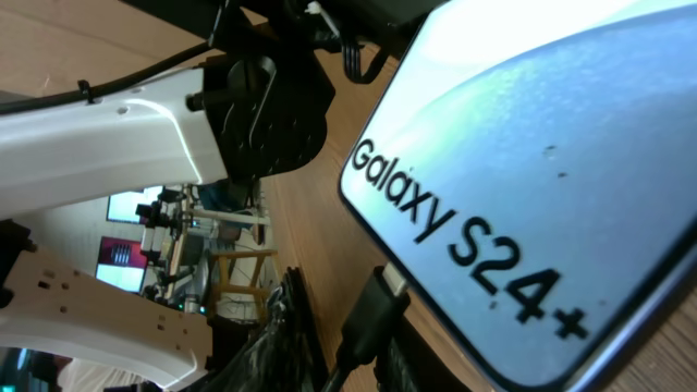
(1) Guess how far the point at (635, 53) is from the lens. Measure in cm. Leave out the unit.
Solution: 4.6
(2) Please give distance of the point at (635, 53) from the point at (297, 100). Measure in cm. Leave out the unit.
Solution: 16.5
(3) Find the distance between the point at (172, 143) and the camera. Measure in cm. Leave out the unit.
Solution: 19.9
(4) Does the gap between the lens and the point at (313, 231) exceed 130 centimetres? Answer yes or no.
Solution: No
